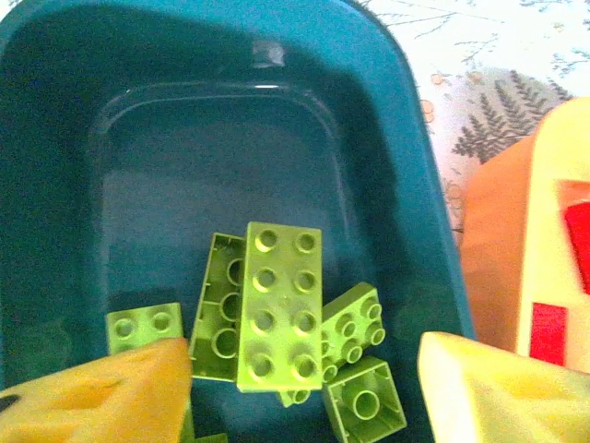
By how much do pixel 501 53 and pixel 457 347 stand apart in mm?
265

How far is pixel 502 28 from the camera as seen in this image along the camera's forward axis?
26.9 centimetres

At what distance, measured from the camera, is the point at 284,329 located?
138mm

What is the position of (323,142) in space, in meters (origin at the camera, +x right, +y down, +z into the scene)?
(0.015, -0.046, 0.210)

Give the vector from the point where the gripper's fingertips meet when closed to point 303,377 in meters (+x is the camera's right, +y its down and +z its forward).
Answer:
(0.000, 0.024, 0.040)

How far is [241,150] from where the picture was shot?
7.82 inches

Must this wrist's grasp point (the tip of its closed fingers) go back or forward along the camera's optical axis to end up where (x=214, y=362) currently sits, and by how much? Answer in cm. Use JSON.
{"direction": "forward", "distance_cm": 6.4}

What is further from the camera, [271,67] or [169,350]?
[271,67]

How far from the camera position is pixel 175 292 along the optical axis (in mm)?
178

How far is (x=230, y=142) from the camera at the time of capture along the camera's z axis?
0.198 metres

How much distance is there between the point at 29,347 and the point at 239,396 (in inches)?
3.73

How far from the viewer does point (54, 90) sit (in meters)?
0.145

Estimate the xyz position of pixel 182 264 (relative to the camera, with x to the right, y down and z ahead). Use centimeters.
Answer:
(-5.9, 2.1, 18.1)

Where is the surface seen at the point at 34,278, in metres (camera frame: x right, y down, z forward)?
(-0.094, 0.020, 0.126)

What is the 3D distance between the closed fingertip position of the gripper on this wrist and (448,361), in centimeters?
3.5

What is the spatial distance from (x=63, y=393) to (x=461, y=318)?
0.436ft

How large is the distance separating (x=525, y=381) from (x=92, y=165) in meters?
0.189

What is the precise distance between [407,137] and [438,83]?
112 millimetres

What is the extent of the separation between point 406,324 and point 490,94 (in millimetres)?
182

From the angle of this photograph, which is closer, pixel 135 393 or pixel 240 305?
pixel 135 393

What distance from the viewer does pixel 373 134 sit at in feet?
0.604

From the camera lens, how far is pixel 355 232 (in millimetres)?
202

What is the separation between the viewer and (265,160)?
7.91 inches

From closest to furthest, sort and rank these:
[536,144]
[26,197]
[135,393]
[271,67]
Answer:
[135,393]
[26,197]
[536,144]
[271,67]

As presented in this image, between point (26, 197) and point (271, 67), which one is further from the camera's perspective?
point (271, 67)

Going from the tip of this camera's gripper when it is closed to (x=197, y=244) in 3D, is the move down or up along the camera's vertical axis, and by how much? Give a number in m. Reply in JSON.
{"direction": "up", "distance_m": 0.023}

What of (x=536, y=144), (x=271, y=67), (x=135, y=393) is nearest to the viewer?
(x=135, y=393)
